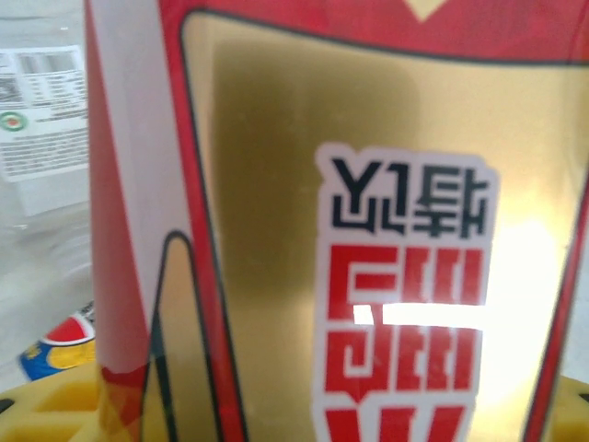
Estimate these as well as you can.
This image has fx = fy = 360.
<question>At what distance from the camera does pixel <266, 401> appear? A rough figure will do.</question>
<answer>5 centimetres</answer>
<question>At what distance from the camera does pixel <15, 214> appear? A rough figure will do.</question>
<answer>19 centimetres</answer>
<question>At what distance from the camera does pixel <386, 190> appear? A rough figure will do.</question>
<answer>5 centimetres</answer>
